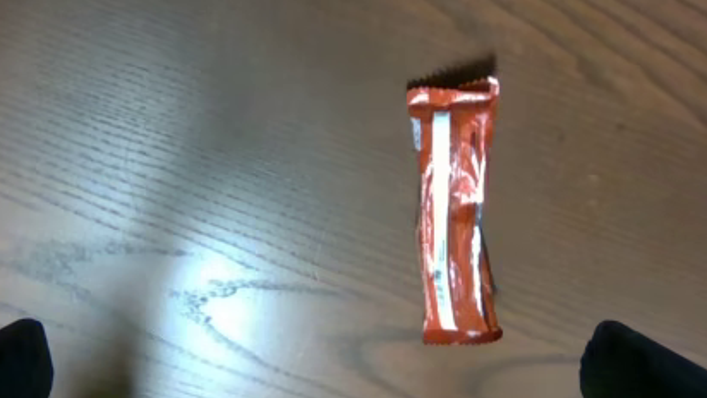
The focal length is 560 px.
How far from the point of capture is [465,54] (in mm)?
320

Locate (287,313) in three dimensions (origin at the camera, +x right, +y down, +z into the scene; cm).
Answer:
(-4.5, 7.5, 37.4)

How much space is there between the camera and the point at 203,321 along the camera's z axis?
1.201 feet

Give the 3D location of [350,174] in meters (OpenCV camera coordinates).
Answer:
(-0.002, -0.016, 0.340)

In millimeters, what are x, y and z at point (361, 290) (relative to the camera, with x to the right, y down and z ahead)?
(4, 60, 376)

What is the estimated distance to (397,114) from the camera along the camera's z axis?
32.9 centimetres

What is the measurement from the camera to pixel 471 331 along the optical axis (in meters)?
0.378

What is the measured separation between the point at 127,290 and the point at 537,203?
268mm

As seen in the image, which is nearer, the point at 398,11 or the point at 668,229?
the point at 398,11

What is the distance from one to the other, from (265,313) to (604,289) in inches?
9.38

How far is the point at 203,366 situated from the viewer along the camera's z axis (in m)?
0.381

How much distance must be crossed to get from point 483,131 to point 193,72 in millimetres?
166

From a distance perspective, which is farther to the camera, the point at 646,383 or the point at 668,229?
the point at 668,229

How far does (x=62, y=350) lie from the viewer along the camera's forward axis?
358mm

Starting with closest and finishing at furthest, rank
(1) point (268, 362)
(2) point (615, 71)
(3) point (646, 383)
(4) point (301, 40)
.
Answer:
1. (3) point (646, 383)
2. (4) point (301, 40)
3. (2) point (615, 71)
4. (1) point (268, 362)

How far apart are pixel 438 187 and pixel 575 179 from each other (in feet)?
0.321

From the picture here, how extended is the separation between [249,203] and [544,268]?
206mm

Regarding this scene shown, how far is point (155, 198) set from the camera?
0.325 metres

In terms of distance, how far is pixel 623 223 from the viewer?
389 mm

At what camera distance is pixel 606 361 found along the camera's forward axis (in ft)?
0.302

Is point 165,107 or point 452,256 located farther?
point 452,256

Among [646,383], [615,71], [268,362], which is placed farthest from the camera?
[268,362]

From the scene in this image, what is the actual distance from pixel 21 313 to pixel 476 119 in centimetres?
30.3
